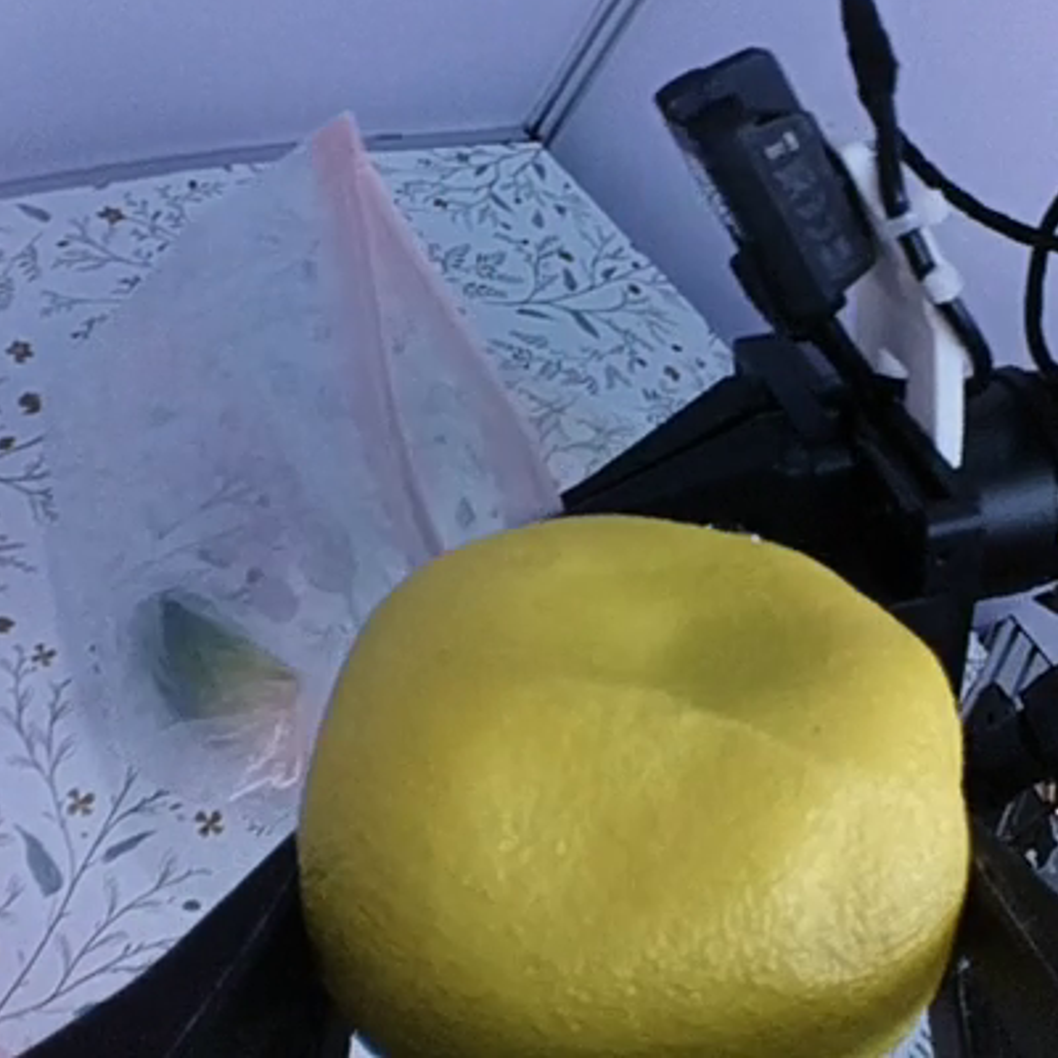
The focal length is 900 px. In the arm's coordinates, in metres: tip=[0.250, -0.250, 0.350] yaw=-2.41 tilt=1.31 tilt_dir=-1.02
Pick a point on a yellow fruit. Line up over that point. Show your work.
Yellow fruit: pixel (636, 792)
Going straight down, the gripper lands at: (639, 868)
Gap right in the picture ≈ -0.019 m
Gap up in the picture ≈ -0.005 m (as if seen from straight overhead; perspective puts the point's pixel above the landing spot)
Picture right, in the arm's axes = (cos(yaw), sin(yaw)) = (cos(-2.41), sin(-2.41)) = (-0.744, -0.668)
Picture up, in the arm's axes = (-sin(yaw), cos(yaw)) = (0.668, -0.744)
Move = gap right × picture right + gap up × picture up = -0.019 × (-0.744, -0.668) + (-0.005) × (0.668, -0.744) = (0.011, 0.016) m
New position = tip + move = (0.250, -0.250) + (0.011, 0.016) = (0.261, -0.234) m
Distance to move = √(0.011² + 0.016²) = 0.019 m
Already lined up (within 0.02 m)? 0.019 < 0.02, so yes
